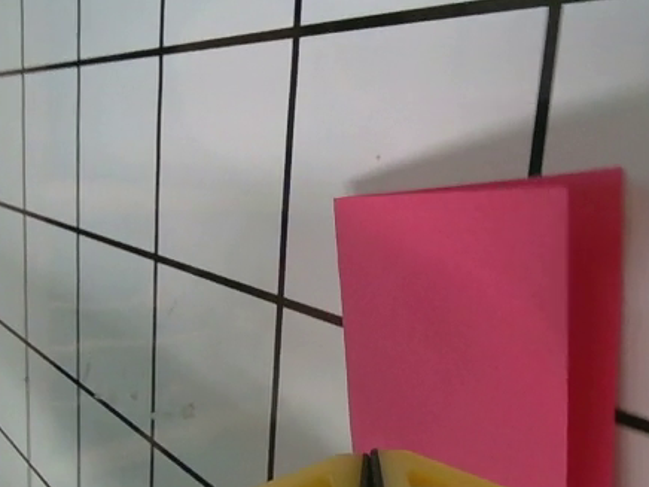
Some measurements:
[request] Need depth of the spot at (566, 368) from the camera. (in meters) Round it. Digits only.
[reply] 0.12
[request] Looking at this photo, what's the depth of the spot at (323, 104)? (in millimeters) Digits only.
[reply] 208
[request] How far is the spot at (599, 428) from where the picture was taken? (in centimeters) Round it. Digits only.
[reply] 13
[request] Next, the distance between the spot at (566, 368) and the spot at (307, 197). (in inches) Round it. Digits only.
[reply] 5
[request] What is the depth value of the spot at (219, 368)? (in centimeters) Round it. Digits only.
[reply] 26
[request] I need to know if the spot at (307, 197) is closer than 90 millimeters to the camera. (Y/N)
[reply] N
